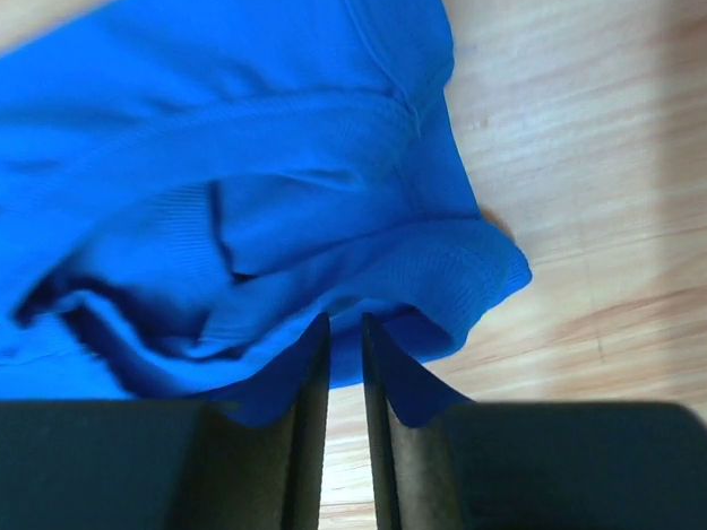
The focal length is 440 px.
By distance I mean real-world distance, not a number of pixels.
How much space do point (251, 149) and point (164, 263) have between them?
0.069m

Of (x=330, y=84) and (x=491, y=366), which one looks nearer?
(x=330, y=84)

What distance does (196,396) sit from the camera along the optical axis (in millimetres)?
192

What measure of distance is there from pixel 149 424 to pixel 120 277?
173 mm

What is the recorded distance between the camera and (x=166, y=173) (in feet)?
0.476

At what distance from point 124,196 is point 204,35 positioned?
6.0cm

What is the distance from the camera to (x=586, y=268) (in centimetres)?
16.2

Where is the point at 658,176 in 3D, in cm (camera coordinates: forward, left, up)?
(14.4, -10.1, 2.9)

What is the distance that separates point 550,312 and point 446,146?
0.260ft

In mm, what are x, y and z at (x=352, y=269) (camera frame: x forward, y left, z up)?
(163, 0, -2)

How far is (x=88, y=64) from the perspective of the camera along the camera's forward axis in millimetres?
143

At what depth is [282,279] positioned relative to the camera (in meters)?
0.171

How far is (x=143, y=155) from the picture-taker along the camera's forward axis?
14.3 cm

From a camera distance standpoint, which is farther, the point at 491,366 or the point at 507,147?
the point at 491,366

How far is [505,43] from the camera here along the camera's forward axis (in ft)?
0.436

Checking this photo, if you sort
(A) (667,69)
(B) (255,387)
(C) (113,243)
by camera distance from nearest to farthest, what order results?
(B) (255,387)
(A) (667,69)
(C) (113,243)

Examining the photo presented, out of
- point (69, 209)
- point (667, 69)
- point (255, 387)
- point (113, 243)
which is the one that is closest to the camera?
point (255, 387)

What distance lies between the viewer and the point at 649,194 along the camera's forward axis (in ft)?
0.482

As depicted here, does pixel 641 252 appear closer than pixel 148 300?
Yes

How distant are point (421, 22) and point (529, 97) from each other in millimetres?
43

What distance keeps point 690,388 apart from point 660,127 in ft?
0.367

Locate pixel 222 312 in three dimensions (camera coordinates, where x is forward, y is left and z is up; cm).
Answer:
(17.7, 5.3, -1.9)

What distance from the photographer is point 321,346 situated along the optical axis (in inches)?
4.44
